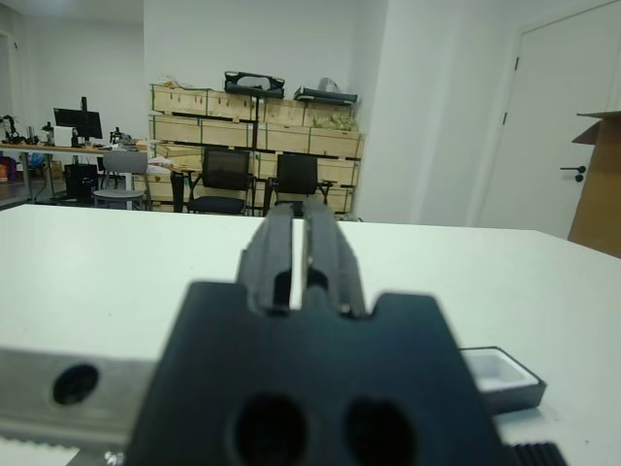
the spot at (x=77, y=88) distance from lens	3.53 metres
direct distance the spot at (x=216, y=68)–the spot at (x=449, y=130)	2.56 metres
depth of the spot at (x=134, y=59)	3.49 metres
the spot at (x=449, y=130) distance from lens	2.77 metres
